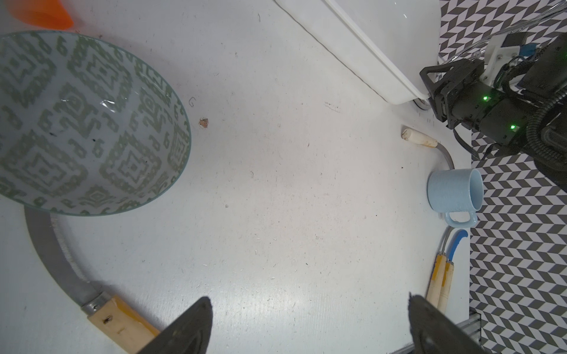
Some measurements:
Distance between the surface at (203,268) and the surface at (269,170) please
I need it in m. Reply in plain English.
The 3D distance between the surface at (203,268) and the surface at (269,170) comes to 0.138 m.
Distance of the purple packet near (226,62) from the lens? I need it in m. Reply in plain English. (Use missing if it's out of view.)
missing
Length of the straight line joining the grey patterned bowl near (85,122) and the surface at (289,120)? I need it in m. Reply in plain English. (Use missing if it's out of view.)
From the grey patterned bowl near (85,122) to the surface at (289,120) it is 0.213 m.
How far away does the surface at (190,28) sit from the point where this was shot? I need it in m. Reply in plain English.
From the viewpoint of this photo, the surface at (190,28) is 0.227 m away.
Which has the lower depth value, the surface at (139,81) or the light blue mug near (454,189)? Reply in plain English. (Use missing if it's out of view.)
Out of the surface at (139,81) and the light blue mug near (454,189), closest to the camera is the surface at (139,81).
